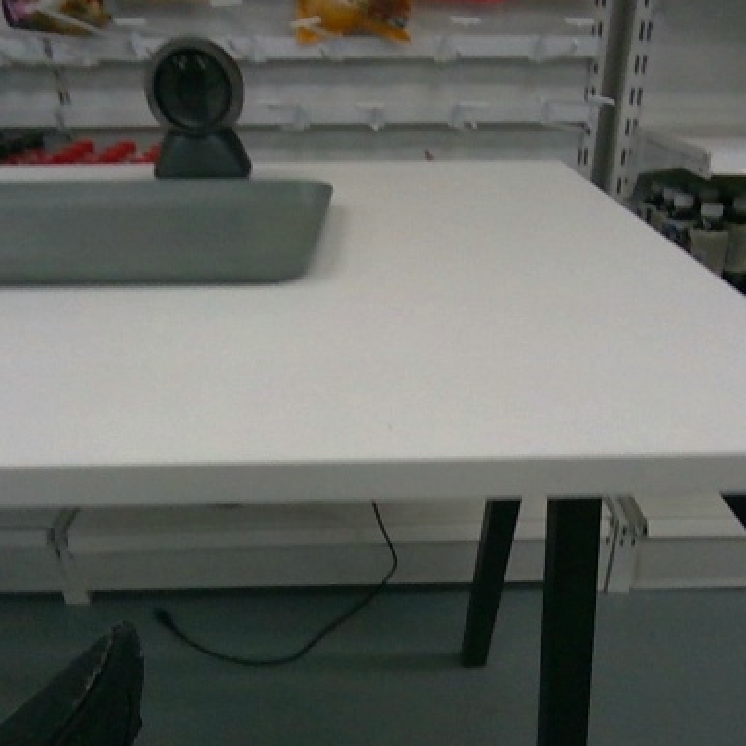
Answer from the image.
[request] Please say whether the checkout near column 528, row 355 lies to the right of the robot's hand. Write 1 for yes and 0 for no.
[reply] 1
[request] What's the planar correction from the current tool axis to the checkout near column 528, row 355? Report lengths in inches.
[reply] Move the gripper 2.6 in right and 4.0 in down.
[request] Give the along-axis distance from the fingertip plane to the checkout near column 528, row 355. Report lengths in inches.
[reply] Looks like 13.7 in.
